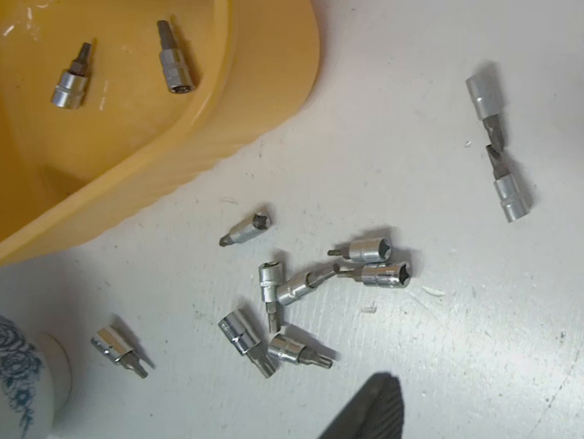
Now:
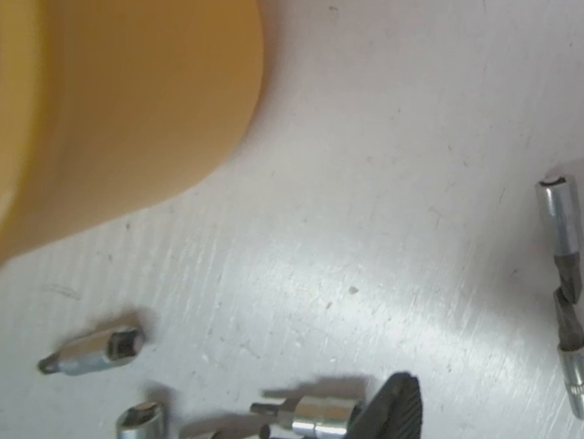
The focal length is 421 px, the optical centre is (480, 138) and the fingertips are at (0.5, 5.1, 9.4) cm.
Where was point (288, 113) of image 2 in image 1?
[335, 73]
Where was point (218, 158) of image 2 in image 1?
[301, 101]
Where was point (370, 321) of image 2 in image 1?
[388, 190]
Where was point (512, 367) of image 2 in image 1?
[472, 204]
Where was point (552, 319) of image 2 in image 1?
[489, 165]
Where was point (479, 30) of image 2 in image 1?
[429, 2]
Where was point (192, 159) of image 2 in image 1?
[283, 90]
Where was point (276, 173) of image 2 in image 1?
[331, 109]
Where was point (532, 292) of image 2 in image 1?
[478, 152]
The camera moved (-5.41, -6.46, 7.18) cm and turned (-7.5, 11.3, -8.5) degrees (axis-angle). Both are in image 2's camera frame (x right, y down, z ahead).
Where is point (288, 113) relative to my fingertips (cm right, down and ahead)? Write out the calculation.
Match in image 1: (335, 73)
Lens distortion: small
Corrected for the turn = (335, 73) rotated by (7.5, -11.3, 8.5) degrees = (245, -24)
Parallax in y = -24 − 113 = -137 px
Pixels from centre = -24 − 138 = -162 px
Depth = (focal length × move down − pixels from centre × move ahead) ÷ parallax = (421 × (-6.46) − (-162) × 7.18) ÷ (-137) = (-2719.66 − (-1163.16)) ÷ (-137) = -1556.5 ÷ (-137) = 11.4 cm
Right of the camera = (x − centre x) × depth ÷ focal length = (288 − 480) × 11.4 ÷ 421 = -5.2 cm
Down from the camera = (y − centre y) × depth ÷ focal length = (113 − 138) × 11.4 ÷ 421 = -0.7 cm
From the fingertips = (right, down, depth) − fingertips = (-5.2, -0.7, 11.4) − (0.5, 5.1, 9.4) = (-5.7, -5.8, 2.0) cm
Between the fingers? no
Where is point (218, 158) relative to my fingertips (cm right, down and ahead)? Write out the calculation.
Match in image 1: (301, 101)
Lens distortion: small
Corrected for the turn = (301, 101) rotated by (7.5, -11.3, 8.5) degrees = (199, 0)
Parallax in y = 0 − 158 = -158 px
Pixels from centre = 0 − 138 = -138 px
Depth = (focal length × move down − pixels from centre × move ahead) ÷ parallax = (421 × (-6.46) − (-138) × 7.18) ÷ (-158) = (-2719.66 − (-990.84)) ÷ (-158) = -1728.82 ÷ (-158) = 10.9 cm
Right of the camera = (x − centre x) × depth ÷ focal length = (218 − 480) × 10.9 ÷ 421 = -6.8 cm
Down from the camera = (y − centre y) × depth ÷ focal length = (158 − 138) × 10.9 ÷ 421 = 0.5 cm
From the fingertips = (right, down, depth) − fingertips = (-6.8, 0.5, 10.9) − (0.5, 5.1, 9.4) = (-7.3, -4.6, 1.5) cm
Between the fingers? no
